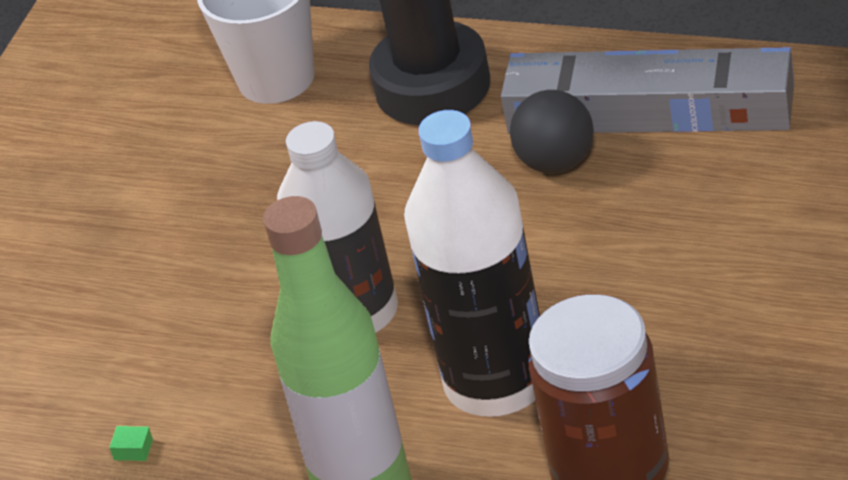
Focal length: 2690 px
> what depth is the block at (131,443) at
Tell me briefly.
I'd say 1.69 m.
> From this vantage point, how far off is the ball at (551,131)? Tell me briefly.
Depth: 1.79 m.
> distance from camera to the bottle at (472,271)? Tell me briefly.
I'd estimate 1.59 m.
